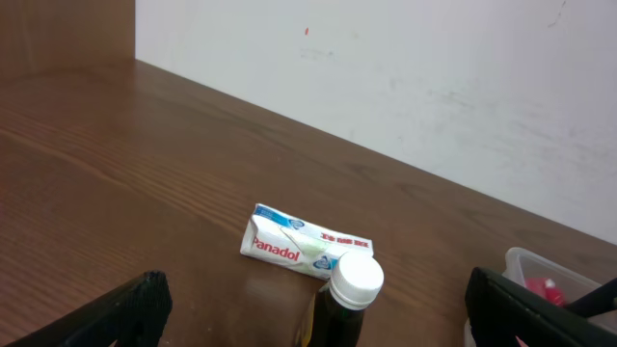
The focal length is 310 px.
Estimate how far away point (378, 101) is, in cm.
58.3
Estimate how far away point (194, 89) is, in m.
0.637
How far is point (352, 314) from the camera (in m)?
0.187
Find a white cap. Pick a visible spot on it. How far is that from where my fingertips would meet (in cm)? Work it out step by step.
Where the fingertips would meet: at (307, 285), depth ~ 9.5 cm
White cap: at (357, 280), depth ~ 18.3 cm
Ahead = object depth - fingertip depth = 18.3 - 9.5 = 8.8 cm
Right of the fingertips ~ 2.8 cm
Down from the fingertips ~ 2.8 cm
Straight-line distance = sqrt(ahead**2 + right**2 + down**2) = sqrt(8.8**2 + 2.8**2 + 2.8**2) = 9.6 cm
